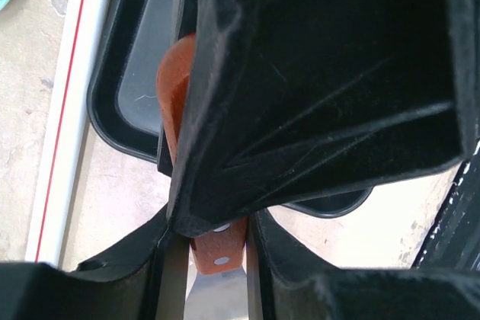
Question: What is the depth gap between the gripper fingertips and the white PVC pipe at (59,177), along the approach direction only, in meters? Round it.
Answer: Something like 0.07 m.

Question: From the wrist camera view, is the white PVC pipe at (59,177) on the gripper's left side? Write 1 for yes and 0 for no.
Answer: 1

